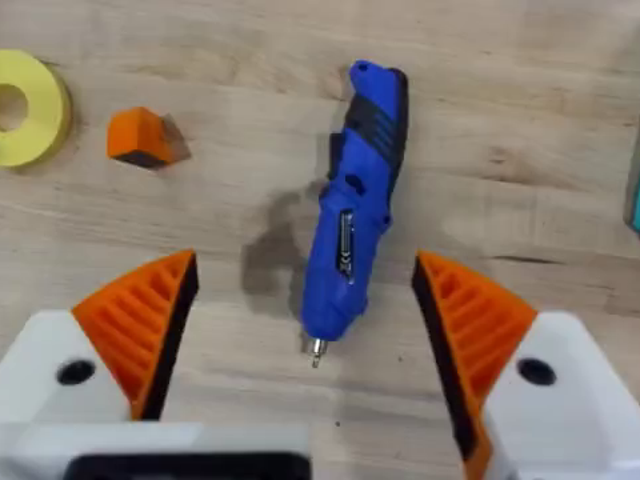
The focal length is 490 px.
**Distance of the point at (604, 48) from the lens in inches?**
About 15 inches from the camera.

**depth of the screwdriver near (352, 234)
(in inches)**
Its depth is about 14 inches.

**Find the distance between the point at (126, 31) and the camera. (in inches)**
Somewhere near 15 inches.

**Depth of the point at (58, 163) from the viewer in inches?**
It's roughly 15 inches from the lens.

